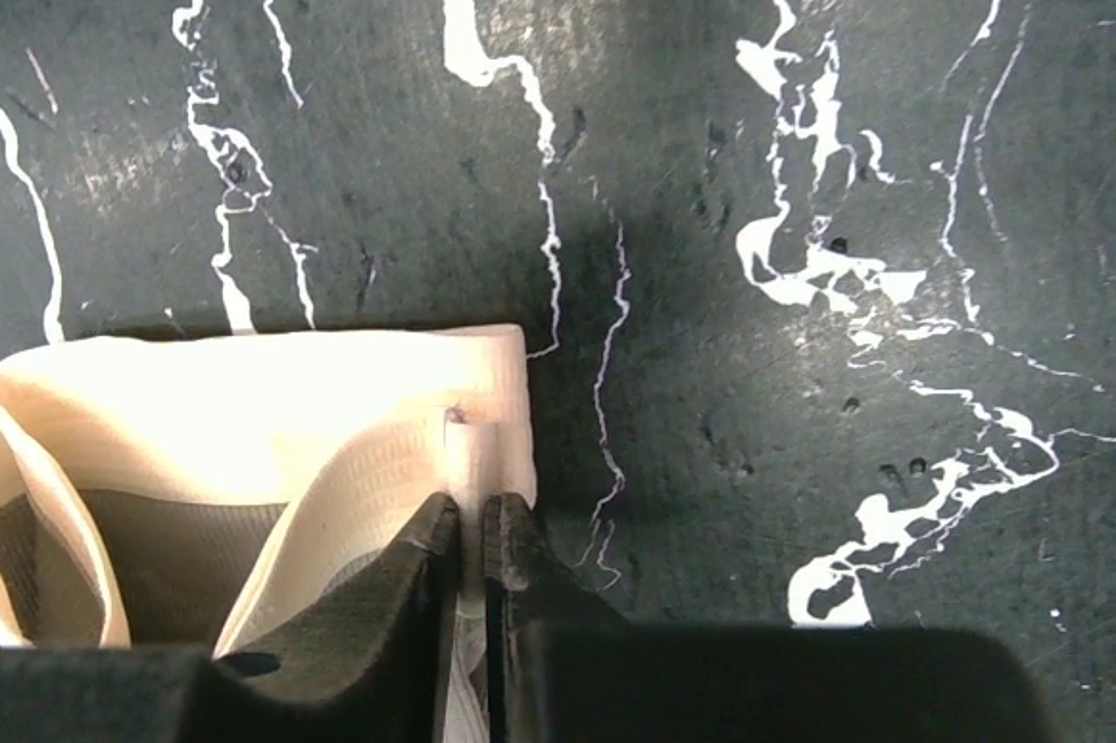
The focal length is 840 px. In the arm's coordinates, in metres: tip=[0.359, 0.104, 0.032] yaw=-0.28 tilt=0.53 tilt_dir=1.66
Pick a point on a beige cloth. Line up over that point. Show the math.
Beige cloth: pixel (118, 434)
Where the gripper would land: (492, 465)
Gap right in the image ≈ -0.079 m
Gap up in the image ≈ 0.002 m
Image right, in the arm's axes = (cos(yaw), sin(yaw)) = (cos(-0.28), sin(-0.28)) = (0.961, -0.276)
Image up, in the arm's axes = (-sin(yaw), cos(yaw)) = (0.276, 0.961)
Move = gap right * image right + gap up * image up = -0.079 * (0.961, -0.276) + 0.002 * (0.276, 0.961) = (-0.075, 0.024) m
New position = tip + move = (0.359, 0.104) + (-0.075, 0.024) = (0.284, 0.128) m
Distance to move = sqrt((-0.075)^2 + 0.024^2) = 0.079 m
Already lined up (within 0.02 m)? 0.079 >= 0.02, so no
